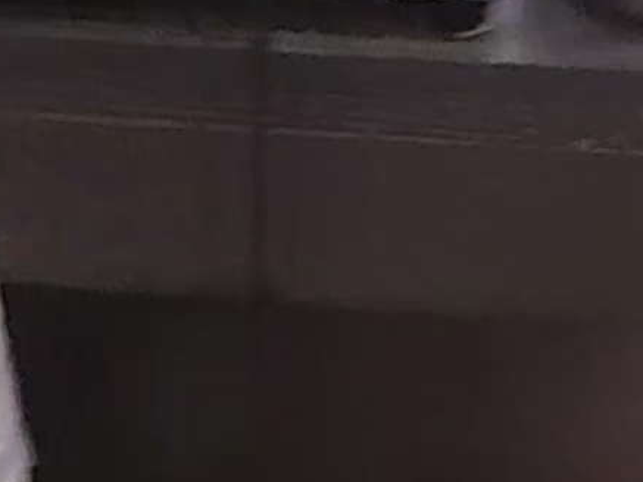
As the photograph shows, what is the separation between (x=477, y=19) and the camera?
0.420 metres

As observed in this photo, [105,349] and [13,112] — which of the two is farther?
[105,349]

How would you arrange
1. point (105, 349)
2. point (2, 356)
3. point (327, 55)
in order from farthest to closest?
point (105, 349) → point (2, 356) → point (327, 55)

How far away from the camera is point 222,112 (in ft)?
1.388

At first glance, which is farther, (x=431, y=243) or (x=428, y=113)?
(x=431, y=243)

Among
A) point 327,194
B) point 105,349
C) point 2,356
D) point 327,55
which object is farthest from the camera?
point 105,349

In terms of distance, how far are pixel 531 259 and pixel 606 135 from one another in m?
0.073

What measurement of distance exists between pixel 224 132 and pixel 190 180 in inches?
1.24

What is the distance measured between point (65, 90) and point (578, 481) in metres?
0.621

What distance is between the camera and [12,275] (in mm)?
478

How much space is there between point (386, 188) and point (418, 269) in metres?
0.050

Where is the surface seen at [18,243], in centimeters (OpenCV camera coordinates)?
(-15.1, 0.1, 46.7)

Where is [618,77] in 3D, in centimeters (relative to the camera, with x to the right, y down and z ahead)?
(12.1, -6.7, 40.4)

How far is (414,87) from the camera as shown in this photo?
41.2 centimetres

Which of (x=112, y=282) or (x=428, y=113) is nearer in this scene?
(x=428, y=113)

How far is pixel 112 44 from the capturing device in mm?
407

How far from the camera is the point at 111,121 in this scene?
0.427 metres

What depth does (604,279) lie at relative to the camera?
47.1 cm

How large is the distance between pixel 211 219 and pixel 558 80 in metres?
0.170

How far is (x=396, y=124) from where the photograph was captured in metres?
0.424

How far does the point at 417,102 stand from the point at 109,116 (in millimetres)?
136

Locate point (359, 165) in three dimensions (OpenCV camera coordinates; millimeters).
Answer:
(17, -34, 438)

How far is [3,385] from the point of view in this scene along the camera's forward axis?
0.504m
